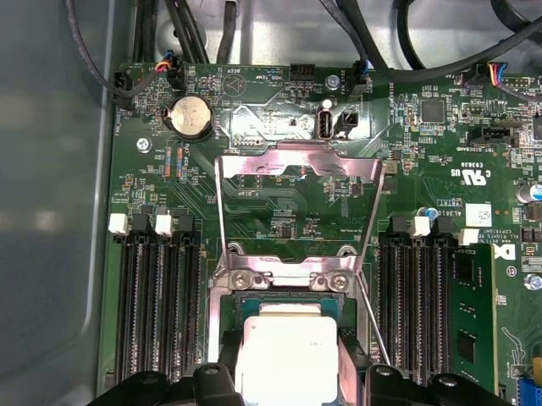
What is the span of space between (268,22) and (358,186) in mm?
108

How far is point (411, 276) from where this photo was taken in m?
0.161

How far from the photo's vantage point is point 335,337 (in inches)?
5.89

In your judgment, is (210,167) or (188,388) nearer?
(188,388)

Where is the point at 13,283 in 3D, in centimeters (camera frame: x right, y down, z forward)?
(-8.3, 2.5, 10.8)

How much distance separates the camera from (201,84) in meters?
0.172

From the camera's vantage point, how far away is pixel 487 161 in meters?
0.170

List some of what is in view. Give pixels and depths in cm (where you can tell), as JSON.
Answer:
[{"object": "round coin battery", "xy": [191, 116], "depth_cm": 16.4}, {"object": "cpu cover", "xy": [254, 165]}, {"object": "green motherboard", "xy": [279, 216], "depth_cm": 16.6}]

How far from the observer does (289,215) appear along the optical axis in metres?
0.166

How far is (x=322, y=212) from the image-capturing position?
0.166m

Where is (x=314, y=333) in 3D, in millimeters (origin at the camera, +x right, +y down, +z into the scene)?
(20, 57, 149)

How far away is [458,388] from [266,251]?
0.306 feet

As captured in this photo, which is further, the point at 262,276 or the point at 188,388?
the point at 262,276

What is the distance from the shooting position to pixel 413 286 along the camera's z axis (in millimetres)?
160

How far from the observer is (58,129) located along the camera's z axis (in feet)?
0.427

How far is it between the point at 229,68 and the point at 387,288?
0.135 metres

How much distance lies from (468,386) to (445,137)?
0.118 m
